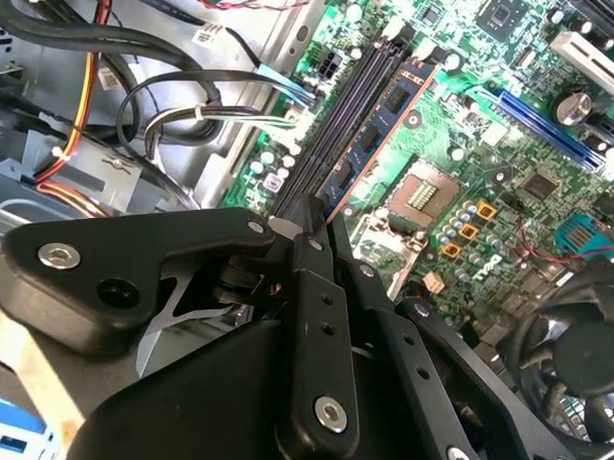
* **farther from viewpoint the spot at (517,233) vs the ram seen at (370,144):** the spot at (517,233)
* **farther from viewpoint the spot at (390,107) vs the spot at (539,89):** the spot at (539,89)
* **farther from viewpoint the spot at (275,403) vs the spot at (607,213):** the spot at (607,213)
